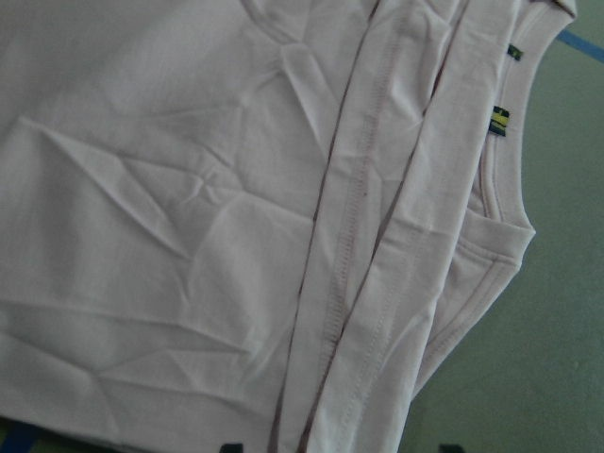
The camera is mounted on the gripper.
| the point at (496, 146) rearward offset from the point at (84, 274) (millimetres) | 60 |
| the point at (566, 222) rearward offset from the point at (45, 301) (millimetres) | 66 |
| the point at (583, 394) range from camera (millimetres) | 215 |
